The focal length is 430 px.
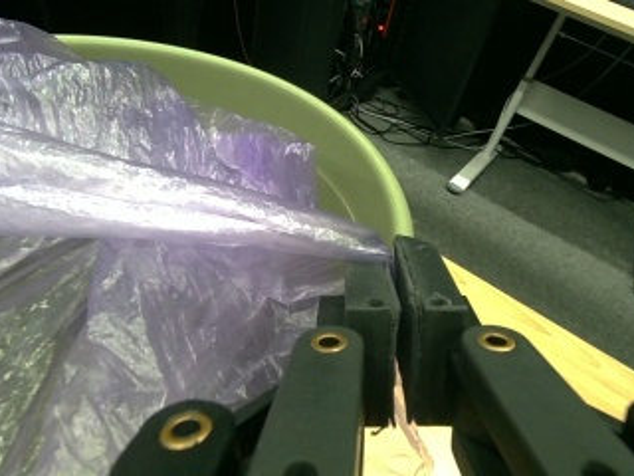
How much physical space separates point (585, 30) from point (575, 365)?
161.1 centimetres

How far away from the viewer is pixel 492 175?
5.908 feet

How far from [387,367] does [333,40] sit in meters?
1.572

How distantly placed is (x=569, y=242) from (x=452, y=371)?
5.807ft

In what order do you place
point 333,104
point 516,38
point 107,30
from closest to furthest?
point 107,30 < point 516,38 < point 333,104

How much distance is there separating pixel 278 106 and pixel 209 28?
1.452 meters

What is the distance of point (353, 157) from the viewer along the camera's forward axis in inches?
8.02

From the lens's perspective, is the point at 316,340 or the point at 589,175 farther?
the point at 589,175

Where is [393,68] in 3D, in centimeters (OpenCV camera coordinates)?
(35.2, -77.7, 194.9)

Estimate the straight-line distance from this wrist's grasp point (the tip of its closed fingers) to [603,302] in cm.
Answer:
160.3

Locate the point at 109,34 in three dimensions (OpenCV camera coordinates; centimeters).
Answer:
(-63.0, -62.2, 136.2)

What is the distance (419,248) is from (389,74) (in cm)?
206.2

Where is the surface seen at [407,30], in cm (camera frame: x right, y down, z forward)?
(38.3, -87.6, 179.1)

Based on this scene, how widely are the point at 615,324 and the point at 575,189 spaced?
752mm

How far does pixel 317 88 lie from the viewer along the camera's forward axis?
5.226 ft

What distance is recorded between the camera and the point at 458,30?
4.969ft

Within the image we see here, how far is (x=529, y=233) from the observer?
5.156 ft

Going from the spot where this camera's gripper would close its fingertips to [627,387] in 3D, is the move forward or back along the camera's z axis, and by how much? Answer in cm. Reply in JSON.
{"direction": "forward", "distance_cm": 25.8}

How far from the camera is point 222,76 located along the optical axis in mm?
227

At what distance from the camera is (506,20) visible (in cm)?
143.7

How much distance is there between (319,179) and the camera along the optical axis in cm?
22.4

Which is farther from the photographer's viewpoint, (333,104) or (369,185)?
(333,104)

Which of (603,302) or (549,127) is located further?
(549,127)

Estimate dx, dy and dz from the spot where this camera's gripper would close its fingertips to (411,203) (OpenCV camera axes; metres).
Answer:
(0.332, -0.135, 1.457)

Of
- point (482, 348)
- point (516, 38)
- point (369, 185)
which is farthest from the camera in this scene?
point (516, 38)

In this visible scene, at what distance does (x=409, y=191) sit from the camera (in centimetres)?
161.7

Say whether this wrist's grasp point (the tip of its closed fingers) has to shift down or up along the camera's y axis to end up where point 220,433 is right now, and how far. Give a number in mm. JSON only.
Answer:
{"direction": "down", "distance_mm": 18}
